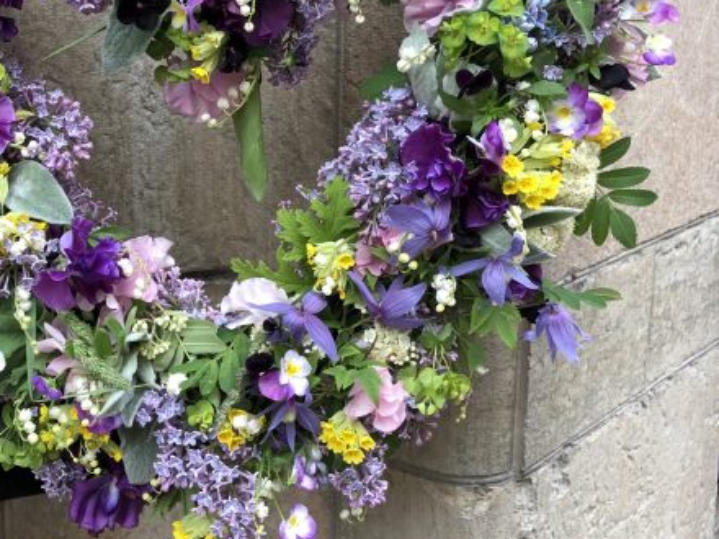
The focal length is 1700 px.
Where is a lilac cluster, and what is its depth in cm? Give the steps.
Position in the image: (376, 155)
Edges: (357, 214), (401, 89)
Apparent size = sqrt((401 - 357)^2 + (214 - 89)^2) = 133 px
True size: about 7.9 cm
Distance = focal length * true size / apparent size = 1700 * 7.9 / 133 = 101.0 cm
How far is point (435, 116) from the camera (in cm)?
100.0
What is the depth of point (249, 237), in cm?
125.5
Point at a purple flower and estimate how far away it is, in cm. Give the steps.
Position in the image: (497, 273)
Edges: (448, 271), (533, 281)
Apparent size = sqrt((533 - 448)^2 + (281 - 271)^2) = 86 px
True size: about 4.9 cm
Distance = focal length * true size / apparent size = 1700 * 4.9 / 86 = 96.9 cm
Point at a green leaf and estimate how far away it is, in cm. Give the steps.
Position in the image: (252, 142)
Edges: (255, 77), (257, 201)
Apparent size = sqrt((257 - 255)^2 + (201 - 77)^2) = 124 px
True size: about 7.8 cm
Distance = focal length * true size / apparent size = 1700 * 7.8 / 124 = 106.9 cm
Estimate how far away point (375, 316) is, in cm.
101.0
